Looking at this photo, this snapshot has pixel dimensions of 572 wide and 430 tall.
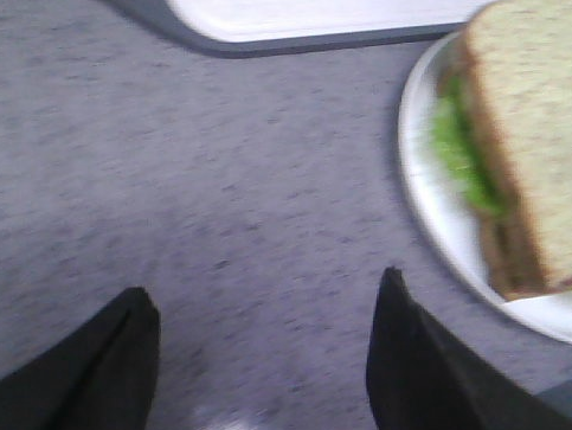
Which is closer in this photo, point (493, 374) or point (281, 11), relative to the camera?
point (493, 374)

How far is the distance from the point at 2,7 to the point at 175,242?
5.37 inches

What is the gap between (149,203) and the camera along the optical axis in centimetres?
26.1

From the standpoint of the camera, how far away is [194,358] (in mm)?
247

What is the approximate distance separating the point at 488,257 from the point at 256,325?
0.124 metres

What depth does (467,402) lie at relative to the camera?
0.081 metres

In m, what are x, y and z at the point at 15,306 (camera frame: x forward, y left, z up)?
(0.232, 0.108, -0.036)

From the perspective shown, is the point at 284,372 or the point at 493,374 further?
the point at 284,372

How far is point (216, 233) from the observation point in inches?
10.48

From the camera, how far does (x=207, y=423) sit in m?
0.241

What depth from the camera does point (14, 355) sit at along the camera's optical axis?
0.227 meters

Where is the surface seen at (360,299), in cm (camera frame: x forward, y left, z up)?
(27.8, -3.5, -4.0)

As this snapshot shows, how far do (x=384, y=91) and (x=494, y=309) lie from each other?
0.129 meters

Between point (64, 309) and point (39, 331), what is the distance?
1.2cm

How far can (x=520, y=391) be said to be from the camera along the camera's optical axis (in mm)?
84

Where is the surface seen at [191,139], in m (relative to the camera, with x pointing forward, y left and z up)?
(0.277, 0.045, 0.036)

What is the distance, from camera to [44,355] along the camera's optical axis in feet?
0.287

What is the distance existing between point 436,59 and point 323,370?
0.176 meters

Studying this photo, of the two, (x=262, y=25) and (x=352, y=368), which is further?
(x=262, y=25)

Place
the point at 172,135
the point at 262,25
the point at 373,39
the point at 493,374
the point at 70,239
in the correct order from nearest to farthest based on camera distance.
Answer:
the point at 493,374 → the point at 70,239 → the point at 172,135 → the point at 262,25 → the point at 373,39

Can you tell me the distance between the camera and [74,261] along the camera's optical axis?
0.244 meters

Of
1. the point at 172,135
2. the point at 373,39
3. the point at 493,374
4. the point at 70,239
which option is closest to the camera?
the point at 493,374

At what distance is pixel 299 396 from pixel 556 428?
18.9cm
